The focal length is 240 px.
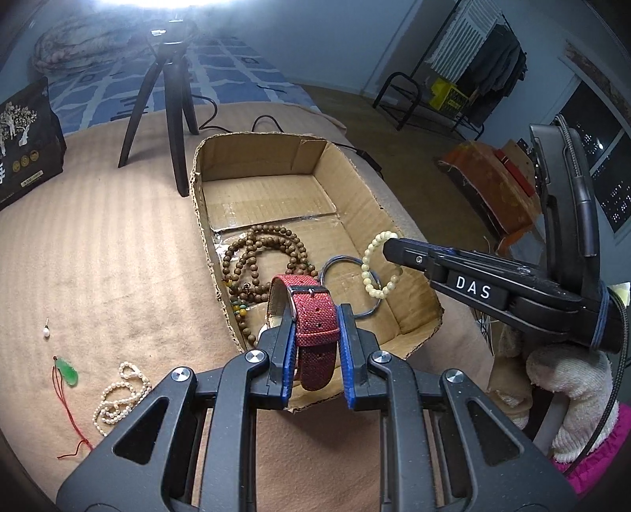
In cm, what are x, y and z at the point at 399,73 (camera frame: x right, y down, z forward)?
(59.0, -124.2, 131.3)

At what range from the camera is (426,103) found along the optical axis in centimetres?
152.6

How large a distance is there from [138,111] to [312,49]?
5.232 feet

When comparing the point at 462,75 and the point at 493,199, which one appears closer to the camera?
the point at 493,199

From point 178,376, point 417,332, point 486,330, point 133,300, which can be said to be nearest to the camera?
point 178,376

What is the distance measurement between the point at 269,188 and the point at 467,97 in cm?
228.6

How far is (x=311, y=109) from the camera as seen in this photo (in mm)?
487

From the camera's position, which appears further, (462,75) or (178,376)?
(462,75)

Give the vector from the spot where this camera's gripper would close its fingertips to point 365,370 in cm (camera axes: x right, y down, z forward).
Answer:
(1.7, 0.7, -5.7)

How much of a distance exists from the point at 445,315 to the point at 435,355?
6.4cm

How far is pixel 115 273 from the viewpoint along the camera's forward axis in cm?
17.1

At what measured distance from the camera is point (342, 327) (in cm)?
9.9

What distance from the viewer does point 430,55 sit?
1150 mm

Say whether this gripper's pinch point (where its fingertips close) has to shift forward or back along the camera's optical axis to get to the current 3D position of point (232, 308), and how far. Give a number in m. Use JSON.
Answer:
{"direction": "forward", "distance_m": 0.055}

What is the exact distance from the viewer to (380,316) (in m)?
0.239

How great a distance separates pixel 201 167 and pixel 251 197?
0.068 meters

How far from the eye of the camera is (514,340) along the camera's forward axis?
0.099 metres

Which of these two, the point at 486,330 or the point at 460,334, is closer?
the point at 460,334

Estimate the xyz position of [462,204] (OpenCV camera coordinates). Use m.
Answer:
(0.885, -0.268, 1.260)

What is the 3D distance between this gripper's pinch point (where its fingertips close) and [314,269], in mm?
109

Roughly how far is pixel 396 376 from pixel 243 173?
0.907ft

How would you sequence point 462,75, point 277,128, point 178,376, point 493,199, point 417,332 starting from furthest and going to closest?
point 462,75
point 493,199
point 277,128
point 417,332
point 178,376

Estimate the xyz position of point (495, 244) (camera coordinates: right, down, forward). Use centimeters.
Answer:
(107.9, -2.3, 117.0)

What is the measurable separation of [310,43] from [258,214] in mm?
1621

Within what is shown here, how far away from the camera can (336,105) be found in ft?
4.621

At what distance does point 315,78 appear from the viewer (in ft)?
4.817

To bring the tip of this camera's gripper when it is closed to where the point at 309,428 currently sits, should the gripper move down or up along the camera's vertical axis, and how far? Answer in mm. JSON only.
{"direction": "down", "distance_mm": 116}
